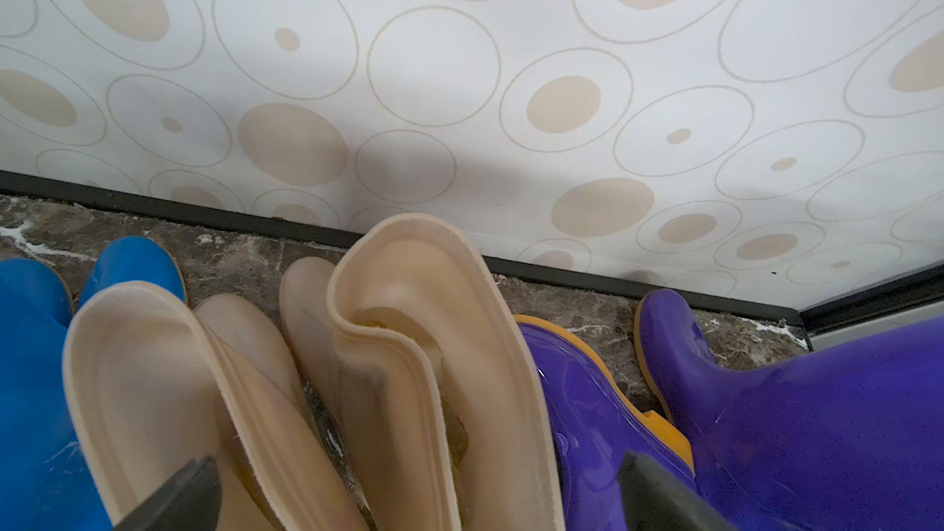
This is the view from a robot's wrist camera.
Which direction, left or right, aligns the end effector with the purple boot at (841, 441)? Right, judging by the image.
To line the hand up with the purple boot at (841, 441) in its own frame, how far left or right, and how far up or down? Move the gripper 12.2 inches to the right and 6.2 inches down.
